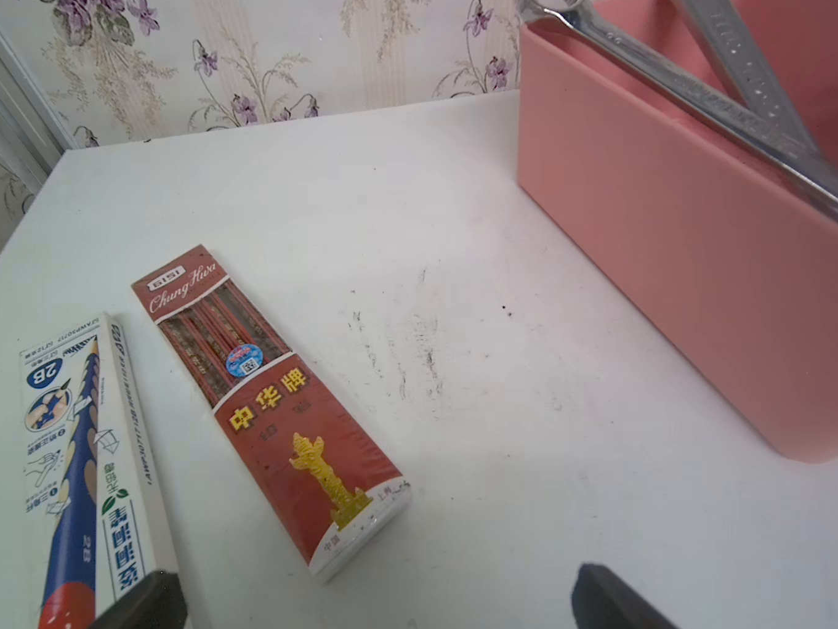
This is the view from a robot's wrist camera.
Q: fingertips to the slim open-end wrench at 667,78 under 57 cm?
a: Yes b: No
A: a
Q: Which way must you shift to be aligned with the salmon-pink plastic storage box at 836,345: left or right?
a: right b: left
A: a
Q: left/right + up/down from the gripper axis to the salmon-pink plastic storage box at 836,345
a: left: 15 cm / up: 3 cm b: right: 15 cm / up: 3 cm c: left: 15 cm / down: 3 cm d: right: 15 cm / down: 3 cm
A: b
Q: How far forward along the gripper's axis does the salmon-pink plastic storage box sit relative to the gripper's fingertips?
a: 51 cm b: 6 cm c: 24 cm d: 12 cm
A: b
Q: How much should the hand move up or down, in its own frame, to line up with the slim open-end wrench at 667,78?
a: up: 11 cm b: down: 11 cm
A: a
